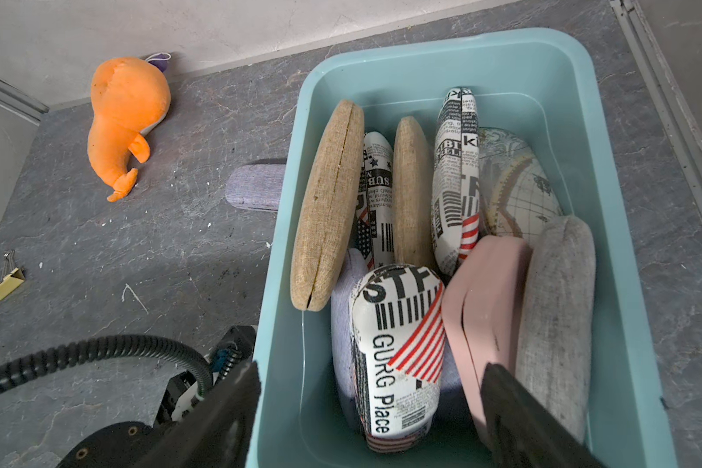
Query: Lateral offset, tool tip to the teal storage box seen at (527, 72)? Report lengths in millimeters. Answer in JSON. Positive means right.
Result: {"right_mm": 127}
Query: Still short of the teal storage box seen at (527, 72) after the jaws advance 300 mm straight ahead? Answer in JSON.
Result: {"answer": false}
